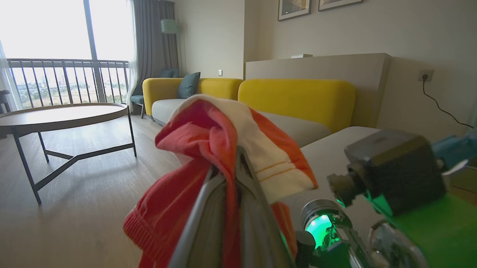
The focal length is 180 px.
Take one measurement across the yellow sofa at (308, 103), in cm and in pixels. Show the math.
Physical size ≈ 107.6 cm
Edge pixels: (238, 96), (353, 108)
Apparent size = sqrt((353 - 238)^2 + (108 - 96)^2) = 116 px
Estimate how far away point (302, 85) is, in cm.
146.5
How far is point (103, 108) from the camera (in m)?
1.267
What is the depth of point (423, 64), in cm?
125.6
